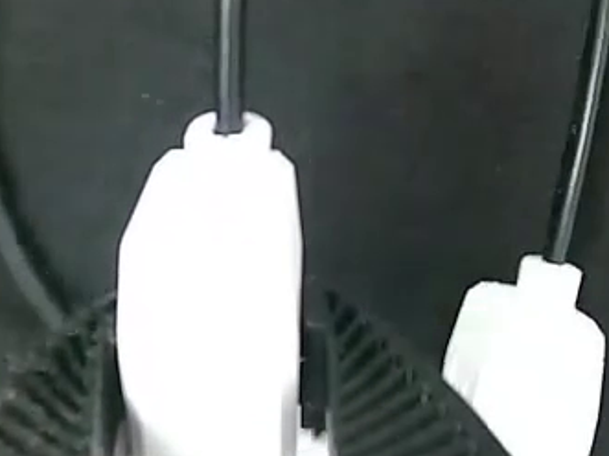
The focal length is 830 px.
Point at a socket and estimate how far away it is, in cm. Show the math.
Location: (210, 273)
Edges: (116, 338), (298, 338)
Size in pixels = 298 - 116 = 182 px
Physical size ≈ 2.4 cm
Depth = focal length * physical size / size in pixels = 830 * 2.4 / 182 = 10.9 cm
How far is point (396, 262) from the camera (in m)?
0.17
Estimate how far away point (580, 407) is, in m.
0.13
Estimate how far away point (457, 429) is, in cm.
9.8
